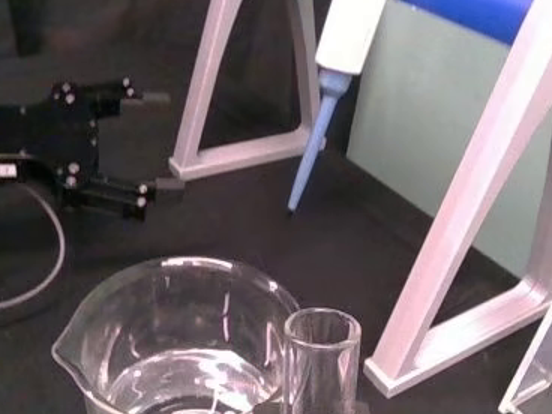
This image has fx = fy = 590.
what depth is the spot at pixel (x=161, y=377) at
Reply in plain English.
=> Close to 28.3 centimeters.
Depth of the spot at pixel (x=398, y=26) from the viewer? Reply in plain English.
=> 90.3 centimeters.
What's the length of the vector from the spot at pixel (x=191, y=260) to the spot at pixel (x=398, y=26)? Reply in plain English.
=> That's roughly 73.6 centimeters.
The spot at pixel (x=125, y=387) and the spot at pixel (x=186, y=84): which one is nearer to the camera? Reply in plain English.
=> The nearer one is the spot at pixel (x=125, y=387).
